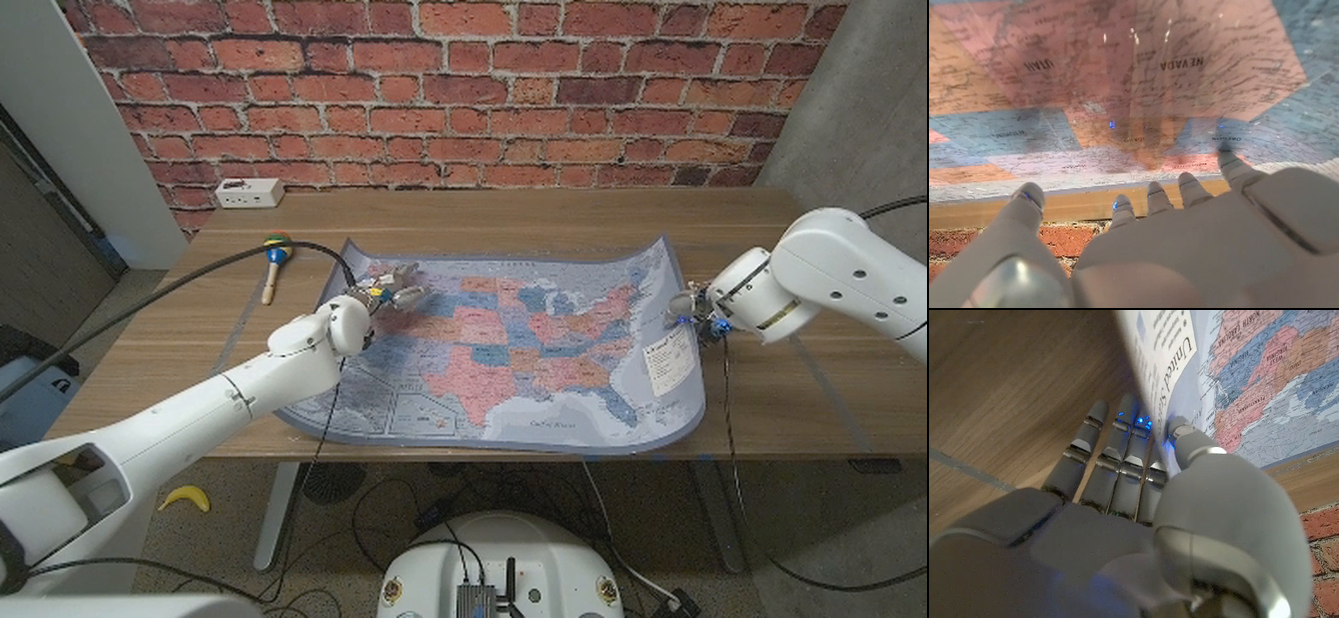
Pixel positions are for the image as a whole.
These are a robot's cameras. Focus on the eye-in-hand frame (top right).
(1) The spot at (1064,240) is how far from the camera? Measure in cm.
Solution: Approximately 55.6 centimetres.
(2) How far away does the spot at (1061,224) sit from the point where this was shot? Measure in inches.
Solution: Depth: 22.3 inches.
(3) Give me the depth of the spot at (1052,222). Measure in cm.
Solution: Somewhere near 57.8 centimetres.
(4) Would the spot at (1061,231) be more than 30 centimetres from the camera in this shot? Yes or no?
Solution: yes
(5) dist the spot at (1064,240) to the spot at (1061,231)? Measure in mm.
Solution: It comes to 20 millimetres.
